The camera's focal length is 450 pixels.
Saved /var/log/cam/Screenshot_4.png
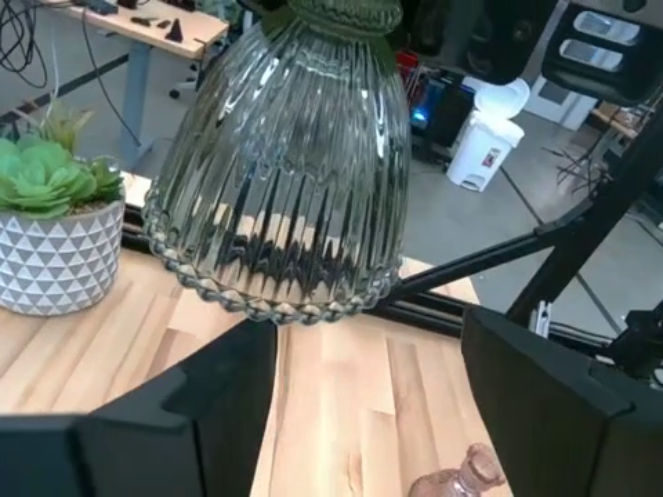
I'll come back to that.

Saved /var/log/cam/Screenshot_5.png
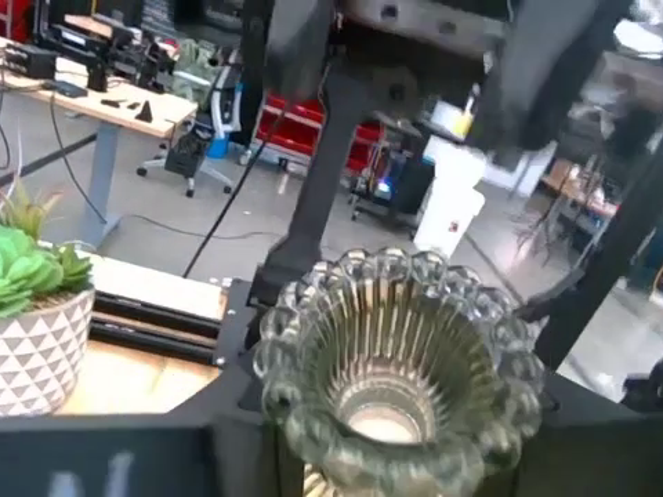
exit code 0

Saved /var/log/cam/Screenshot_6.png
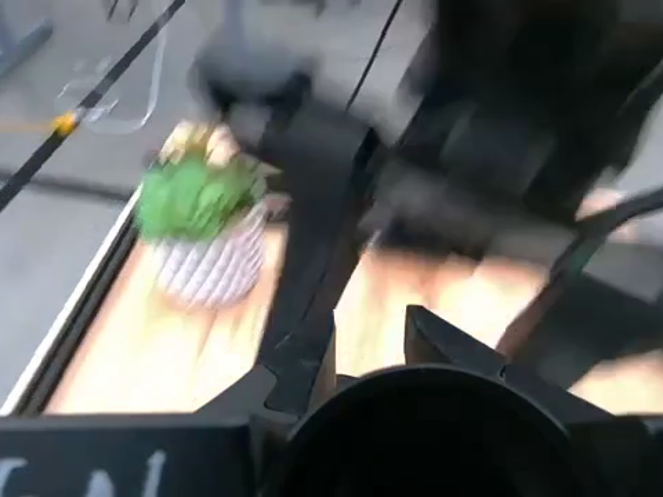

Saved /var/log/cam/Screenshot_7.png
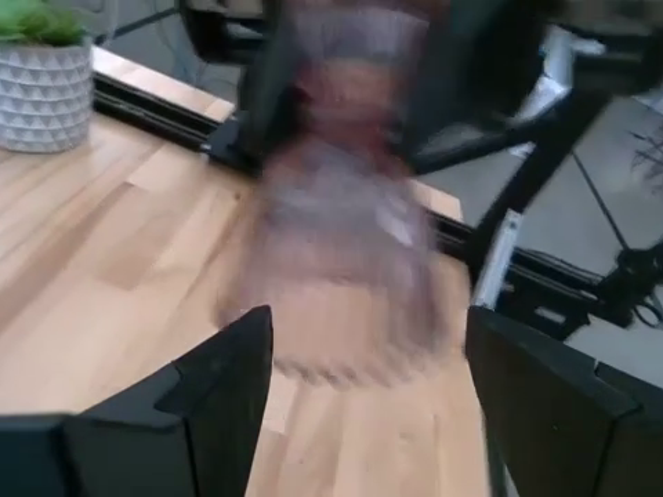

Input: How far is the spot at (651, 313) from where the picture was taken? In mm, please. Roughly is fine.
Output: 688 mm
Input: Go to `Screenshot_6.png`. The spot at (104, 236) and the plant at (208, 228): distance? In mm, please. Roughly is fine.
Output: 1431 mm
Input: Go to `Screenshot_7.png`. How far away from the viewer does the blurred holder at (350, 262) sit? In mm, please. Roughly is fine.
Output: 114 mm
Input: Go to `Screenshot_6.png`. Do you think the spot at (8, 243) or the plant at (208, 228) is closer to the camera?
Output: the plant at (208, 228)
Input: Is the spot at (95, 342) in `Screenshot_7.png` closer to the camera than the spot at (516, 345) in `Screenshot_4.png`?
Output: no
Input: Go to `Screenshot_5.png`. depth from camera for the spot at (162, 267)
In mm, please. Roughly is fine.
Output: 2319 mm
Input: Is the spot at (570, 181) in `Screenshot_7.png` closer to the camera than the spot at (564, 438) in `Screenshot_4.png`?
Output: no
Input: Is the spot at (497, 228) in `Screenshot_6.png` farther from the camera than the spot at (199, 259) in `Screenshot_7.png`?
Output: no
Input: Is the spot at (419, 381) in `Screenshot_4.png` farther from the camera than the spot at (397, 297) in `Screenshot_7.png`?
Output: yes
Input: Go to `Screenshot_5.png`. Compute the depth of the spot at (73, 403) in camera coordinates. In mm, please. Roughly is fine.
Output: 441 mm
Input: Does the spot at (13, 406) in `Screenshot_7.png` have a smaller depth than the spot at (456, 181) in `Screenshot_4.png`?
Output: yes
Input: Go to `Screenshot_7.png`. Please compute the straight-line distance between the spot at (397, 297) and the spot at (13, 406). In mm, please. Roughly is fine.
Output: 345 mm
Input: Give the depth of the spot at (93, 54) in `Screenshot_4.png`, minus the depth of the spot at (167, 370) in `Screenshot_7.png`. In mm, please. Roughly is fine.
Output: 3054 mm
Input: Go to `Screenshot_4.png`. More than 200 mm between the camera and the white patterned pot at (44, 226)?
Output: yes
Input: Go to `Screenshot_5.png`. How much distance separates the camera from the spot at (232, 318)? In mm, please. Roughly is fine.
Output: 620 mm
